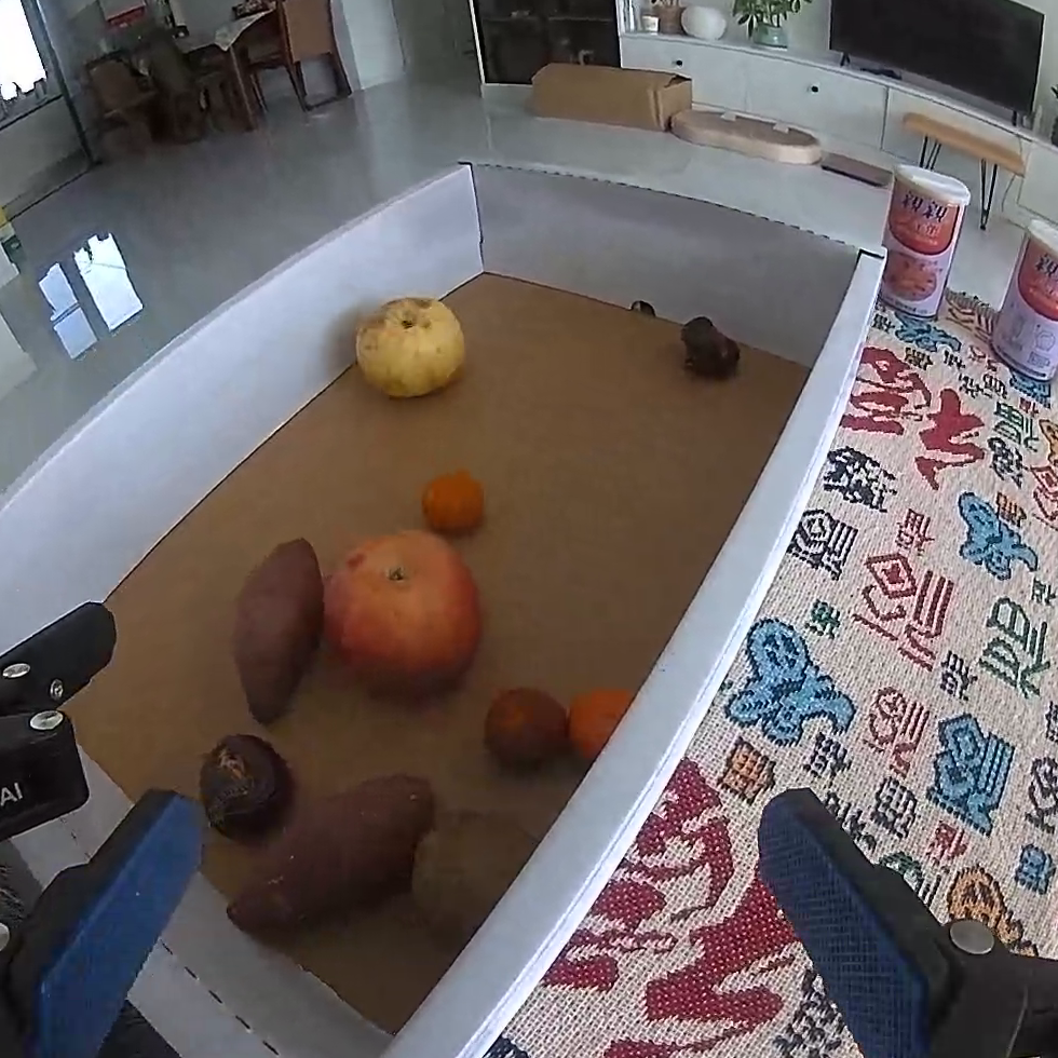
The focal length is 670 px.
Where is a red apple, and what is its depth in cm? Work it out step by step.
Pixel: (401, 602)
Edges: (402, 532), (402, 694)
Span in the image = 694 - 532 = 162 px
Physical span ≈ 6.5 cm
Distance from the camera = focal length × physical span / span in the image = 670 × 6.5 / 162 = 26.9 cm
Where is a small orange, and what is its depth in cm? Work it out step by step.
Pixel: (599, 709)
Edges: (574, 748), (610, 689)
Span in the image = √((610 - 574)² + (748 - 689)²) = 69 px
Physical span ≈ 2.6 cm
Distance from the camera = focal length × physical span / span in the image = 670 × 2.6 / 69 = 25.2 cm
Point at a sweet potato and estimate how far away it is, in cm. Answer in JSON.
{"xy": [347, 851], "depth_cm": 21.6}
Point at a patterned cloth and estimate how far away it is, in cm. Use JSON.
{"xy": [1025, 651], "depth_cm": 25.1}
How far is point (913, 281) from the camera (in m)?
0.391
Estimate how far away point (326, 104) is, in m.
3.121
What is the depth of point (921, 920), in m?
0.065
